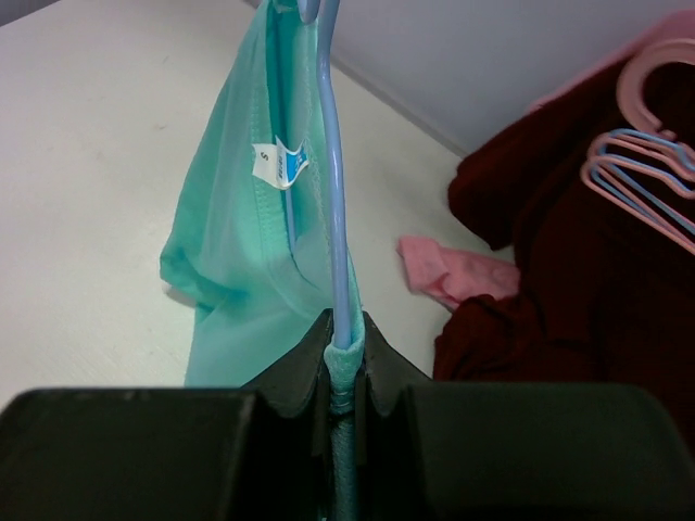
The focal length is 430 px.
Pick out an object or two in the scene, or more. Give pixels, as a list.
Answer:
- thin light-blue wire hanger (339, 217)

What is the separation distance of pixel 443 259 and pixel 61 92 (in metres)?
0.571

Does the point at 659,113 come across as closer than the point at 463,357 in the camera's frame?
Yes

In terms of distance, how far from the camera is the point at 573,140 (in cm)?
43.6

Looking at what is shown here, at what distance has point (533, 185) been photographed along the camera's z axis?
495 mm

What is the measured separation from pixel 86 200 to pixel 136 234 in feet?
0.262

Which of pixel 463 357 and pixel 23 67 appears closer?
pixel 463 357

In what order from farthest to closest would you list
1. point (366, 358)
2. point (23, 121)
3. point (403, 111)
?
1. point (403, 111)
2. point (23, 121)
3. point (366, 358)

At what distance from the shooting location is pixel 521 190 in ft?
1.677

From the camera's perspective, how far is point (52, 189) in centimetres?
52.4

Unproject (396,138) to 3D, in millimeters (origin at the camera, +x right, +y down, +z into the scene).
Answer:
(83, -187, 666)

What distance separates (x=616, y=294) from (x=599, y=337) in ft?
0.207

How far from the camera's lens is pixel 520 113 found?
1.947 ft

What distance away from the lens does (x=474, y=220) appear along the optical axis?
1.981 ft

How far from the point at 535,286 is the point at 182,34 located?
64.5 cm

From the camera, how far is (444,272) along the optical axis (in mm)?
536

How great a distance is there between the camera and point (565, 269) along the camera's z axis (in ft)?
1.594

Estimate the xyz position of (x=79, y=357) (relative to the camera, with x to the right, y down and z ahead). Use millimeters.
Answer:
(-282, 106, 452)
